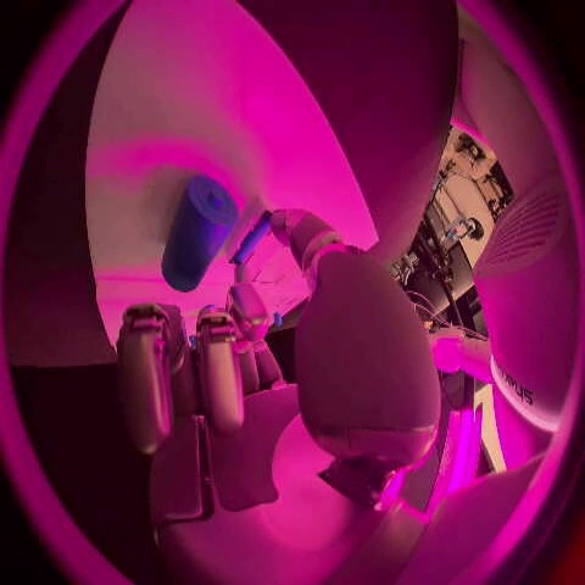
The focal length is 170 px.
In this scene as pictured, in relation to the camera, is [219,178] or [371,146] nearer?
[219,178]

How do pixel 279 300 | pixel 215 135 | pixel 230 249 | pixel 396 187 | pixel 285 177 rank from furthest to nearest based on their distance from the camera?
pixel 279 300
pixel 396 187
pixel 230 249
pixel 285 177
pixel 215 135

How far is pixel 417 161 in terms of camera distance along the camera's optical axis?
153 mm

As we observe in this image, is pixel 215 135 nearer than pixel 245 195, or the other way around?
pixel 215 135

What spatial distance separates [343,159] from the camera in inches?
4.64

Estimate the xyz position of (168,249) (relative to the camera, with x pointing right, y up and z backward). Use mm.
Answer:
(-76, 22, -87)

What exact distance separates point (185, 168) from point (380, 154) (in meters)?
0.169

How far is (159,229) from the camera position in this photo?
0.091 meters

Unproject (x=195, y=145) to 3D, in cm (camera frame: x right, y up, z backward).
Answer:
(-5.0, 6.3, -6.7)

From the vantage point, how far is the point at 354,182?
14.5 cm

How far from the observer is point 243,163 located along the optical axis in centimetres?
8.9

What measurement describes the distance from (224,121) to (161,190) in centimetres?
4.9

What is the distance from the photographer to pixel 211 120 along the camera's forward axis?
6.1 cm

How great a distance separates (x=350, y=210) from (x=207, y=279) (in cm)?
17.2

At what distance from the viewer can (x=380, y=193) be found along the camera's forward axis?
18.0 cm

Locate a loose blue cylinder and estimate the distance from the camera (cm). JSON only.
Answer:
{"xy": [200, 232], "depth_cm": 7.8}

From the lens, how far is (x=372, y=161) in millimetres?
131

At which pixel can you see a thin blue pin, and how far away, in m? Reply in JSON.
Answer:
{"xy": [251, 237], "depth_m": 0.128}

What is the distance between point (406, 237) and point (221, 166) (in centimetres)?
51.4
